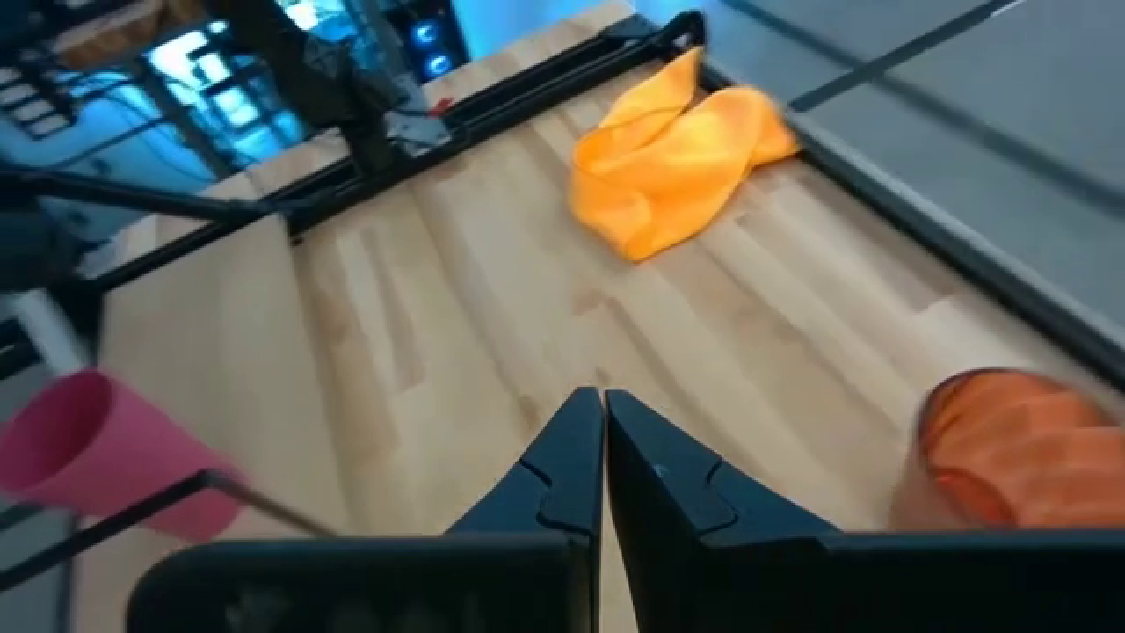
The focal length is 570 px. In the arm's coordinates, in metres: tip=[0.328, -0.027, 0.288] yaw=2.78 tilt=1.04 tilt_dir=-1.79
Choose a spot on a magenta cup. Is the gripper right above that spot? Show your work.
Magenta cup: pixel (95, 449)
Spot straight below the gripper: below the picture
Error right in the picture ≈ -0.305 m
Error up in the picture ≈ 0.082 m
Picture right, in the arm's axes = (cos(yaw), sin(yaw)) = (cos(2.78), sin(2.78)) = (-0.935, 0.354)
Picture up, in the arm's axes = (-sin(yaw), cos(yaw)) = (-0.354, -0.935)
Move = error right × picture right + error up × picture up = -0.305 × (-0.935, 0.354) + 0.082 × (-0.354, -0.935) = (0.256, -0.185) m
New position = tip + move = (0.328, -0.027) + (0.256, -0.185) = (0.584, -0.212) m
Length of the move = √(0.256² + (-0.185)²) = 0.316 m
Lined up (within 0.02 m)? 0.316 ≥ 0.02, so no
